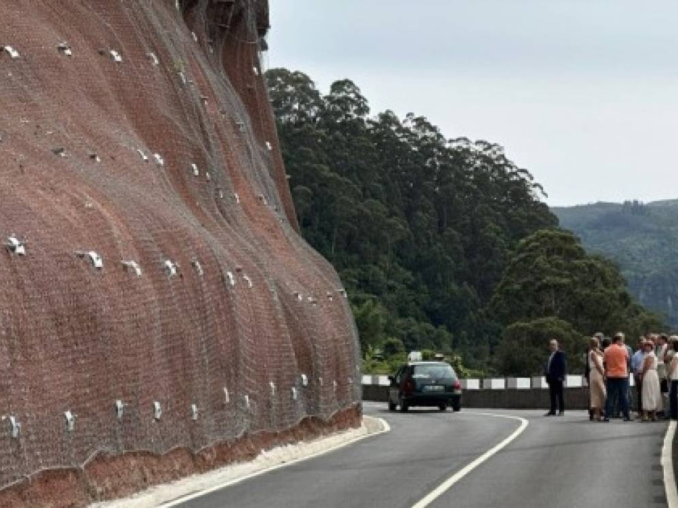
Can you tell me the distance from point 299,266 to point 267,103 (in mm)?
15583

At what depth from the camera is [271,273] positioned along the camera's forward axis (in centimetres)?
3423

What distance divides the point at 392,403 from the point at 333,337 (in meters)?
17.9

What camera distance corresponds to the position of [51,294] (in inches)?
772

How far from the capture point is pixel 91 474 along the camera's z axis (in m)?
20.2

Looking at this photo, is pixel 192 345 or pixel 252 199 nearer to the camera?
pixel 192 345

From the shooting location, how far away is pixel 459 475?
2462 centimetres

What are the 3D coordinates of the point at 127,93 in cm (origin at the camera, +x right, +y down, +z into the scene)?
(-366, -278, 3239)

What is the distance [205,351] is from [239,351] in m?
2.23

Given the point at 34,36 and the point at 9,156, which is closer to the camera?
the point at 9,156

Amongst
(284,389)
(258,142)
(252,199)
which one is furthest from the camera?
(258,142)

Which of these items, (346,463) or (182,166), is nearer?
(346,463)

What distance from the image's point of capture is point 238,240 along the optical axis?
3356 centimetres

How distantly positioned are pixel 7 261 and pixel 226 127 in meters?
22.1

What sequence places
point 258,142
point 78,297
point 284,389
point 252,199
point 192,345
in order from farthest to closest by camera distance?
point 258,142, point 252,199, point 284,389, point 192,345, point 78,297

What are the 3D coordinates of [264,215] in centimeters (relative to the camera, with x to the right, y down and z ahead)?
(-159, -81, 3946)

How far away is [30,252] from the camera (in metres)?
19.5

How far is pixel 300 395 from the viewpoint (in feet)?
107

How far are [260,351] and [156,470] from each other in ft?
24.1

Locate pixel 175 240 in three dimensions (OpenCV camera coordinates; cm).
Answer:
(-229, -19, 2616)

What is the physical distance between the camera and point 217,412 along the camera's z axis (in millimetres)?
26365

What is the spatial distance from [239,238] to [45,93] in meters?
6.97

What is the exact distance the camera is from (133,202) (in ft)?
84.4
